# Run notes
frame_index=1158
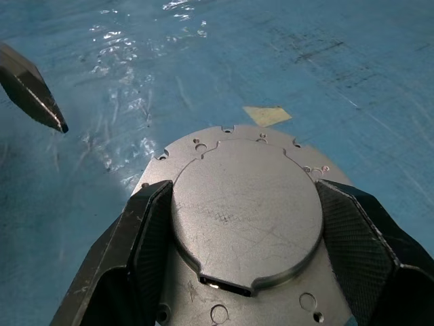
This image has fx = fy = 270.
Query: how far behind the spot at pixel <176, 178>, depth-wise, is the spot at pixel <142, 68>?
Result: The spot at pixel <142, 68> sits 15.2 cm further back.
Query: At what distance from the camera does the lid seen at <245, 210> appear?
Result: Maybe 9.1 cm.
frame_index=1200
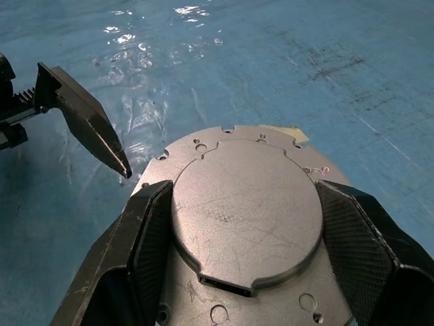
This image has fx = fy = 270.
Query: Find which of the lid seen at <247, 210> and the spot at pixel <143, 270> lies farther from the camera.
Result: The lid seen at <247, 210>, by depth.
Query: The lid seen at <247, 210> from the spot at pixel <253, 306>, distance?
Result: Estimated: 2.9 cm.
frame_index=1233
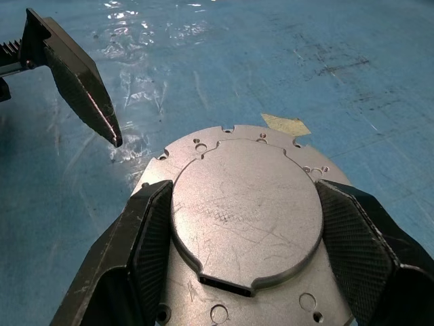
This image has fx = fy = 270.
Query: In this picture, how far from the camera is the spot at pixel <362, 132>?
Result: Roughly 18.3 cm.
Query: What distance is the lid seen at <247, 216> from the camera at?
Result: Estimated at 9.0 cm.
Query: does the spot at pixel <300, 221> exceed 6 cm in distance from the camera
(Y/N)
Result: Y
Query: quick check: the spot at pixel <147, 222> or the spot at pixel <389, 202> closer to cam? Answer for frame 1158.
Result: The spot at pixel <147, 222> is nearer.
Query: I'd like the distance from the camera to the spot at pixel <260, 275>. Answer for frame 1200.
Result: Close to 7.8 cm.
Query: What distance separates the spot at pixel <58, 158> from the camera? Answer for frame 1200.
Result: I'd estimate 19.7 cm.
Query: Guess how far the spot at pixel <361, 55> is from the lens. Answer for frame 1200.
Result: The depth is 25.1 cm.
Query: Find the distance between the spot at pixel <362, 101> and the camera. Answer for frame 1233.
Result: Depth: 20.3 cm.
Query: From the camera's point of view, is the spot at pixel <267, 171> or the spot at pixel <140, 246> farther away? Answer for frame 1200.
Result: Probably the spot at pixel <267, 171>.
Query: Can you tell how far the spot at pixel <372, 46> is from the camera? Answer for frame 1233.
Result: 26.2 cm, roughly.
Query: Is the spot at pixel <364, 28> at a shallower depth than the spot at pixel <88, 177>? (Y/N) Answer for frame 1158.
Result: N
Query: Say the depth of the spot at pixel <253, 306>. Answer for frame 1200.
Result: I'd say 7.6 cm.
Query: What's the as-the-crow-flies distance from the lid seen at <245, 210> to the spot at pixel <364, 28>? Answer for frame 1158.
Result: 26.9 cm
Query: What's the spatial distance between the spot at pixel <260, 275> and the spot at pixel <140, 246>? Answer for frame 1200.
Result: Somewhere around 3.6 cm.
